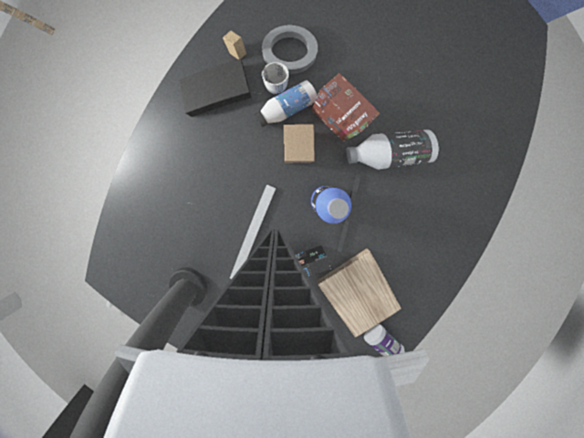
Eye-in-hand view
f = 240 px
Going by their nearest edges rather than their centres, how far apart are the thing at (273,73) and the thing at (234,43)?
8 centimetres
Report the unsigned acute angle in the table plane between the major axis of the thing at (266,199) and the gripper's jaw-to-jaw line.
66 degrees
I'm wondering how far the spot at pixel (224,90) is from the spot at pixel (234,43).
9 centimetres
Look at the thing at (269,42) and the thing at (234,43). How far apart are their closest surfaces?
3 centimetres
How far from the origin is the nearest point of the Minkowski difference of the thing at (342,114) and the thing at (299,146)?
3 centimetres
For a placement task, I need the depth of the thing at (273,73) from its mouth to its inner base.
6 centimetres
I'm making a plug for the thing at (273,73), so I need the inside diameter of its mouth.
4 centimetres
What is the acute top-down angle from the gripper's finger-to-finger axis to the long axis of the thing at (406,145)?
9 degrees
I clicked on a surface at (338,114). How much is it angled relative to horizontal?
89 degrees
